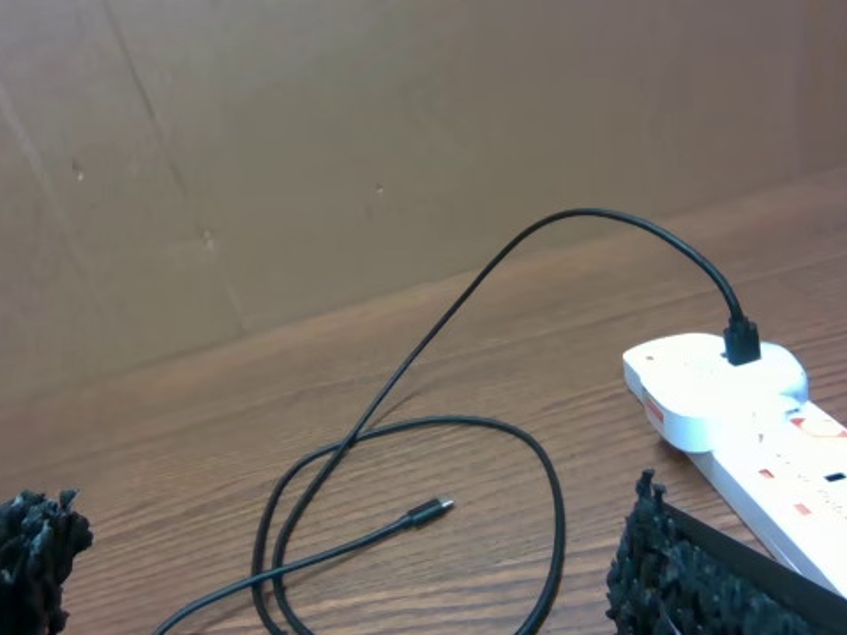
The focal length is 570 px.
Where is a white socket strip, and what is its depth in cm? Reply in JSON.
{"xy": [816, 491], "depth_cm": 24.7}
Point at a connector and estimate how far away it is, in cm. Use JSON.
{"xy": [740, 334], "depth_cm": 27.6}
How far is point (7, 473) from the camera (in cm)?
54.6
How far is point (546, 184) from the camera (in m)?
0.597
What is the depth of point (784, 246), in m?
0.473
